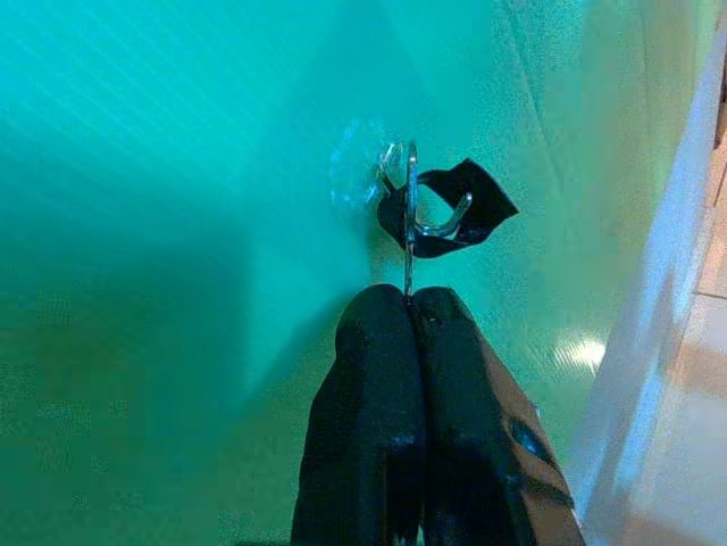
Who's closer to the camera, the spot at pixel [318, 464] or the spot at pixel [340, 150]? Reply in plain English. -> That's the spot at pixel [318, 464].
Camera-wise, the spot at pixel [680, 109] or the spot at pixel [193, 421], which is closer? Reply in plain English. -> Looks like the spot at pixel [193, 421].
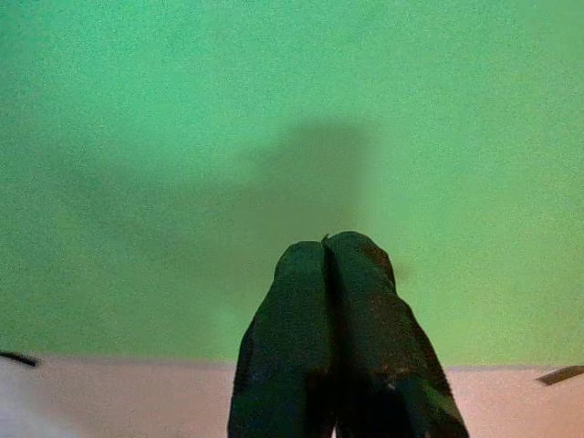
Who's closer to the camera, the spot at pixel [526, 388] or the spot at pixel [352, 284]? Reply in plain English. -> That's the spot at pixel [352, 284].
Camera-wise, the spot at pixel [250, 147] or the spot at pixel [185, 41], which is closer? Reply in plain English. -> Looks like the spot at pixel [185, 41].
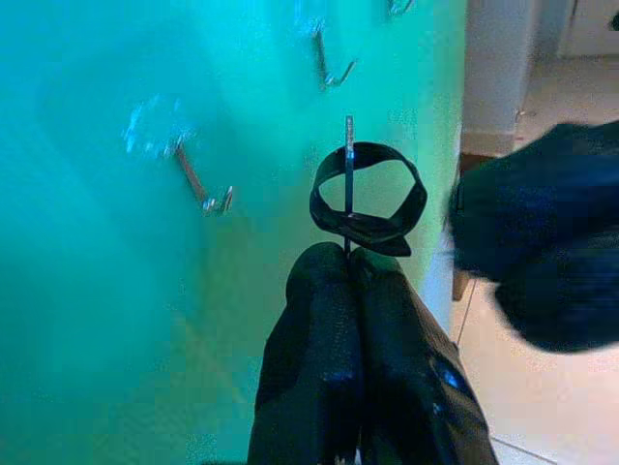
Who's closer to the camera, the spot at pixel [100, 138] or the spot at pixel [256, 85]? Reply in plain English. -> That's the spot at pixel [100, 138].
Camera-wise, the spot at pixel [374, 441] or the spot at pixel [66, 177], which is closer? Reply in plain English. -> Looks like the spot at pixel [374, 441].
